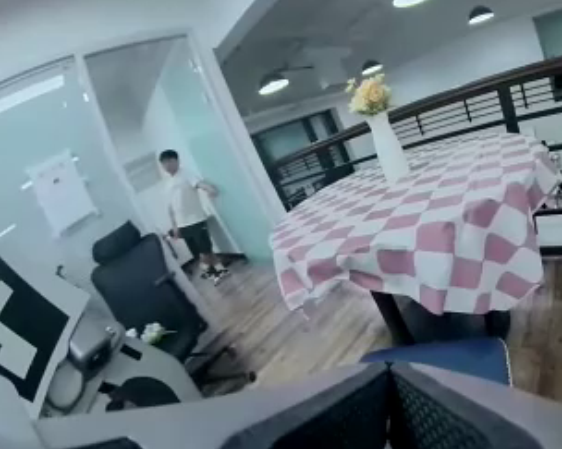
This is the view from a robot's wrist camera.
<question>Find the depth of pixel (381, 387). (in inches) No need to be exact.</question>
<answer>4 in</answer>
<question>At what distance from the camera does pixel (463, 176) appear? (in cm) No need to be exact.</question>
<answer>62 cm</answer>
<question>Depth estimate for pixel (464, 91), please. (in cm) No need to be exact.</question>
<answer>110 cm</answer>
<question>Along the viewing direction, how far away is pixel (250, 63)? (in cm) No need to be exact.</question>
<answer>473 cm</answer>
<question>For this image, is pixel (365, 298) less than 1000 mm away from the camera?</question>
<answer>no</answer>
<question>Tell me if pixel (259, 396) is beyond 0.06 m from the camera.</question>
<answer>yes</answer>
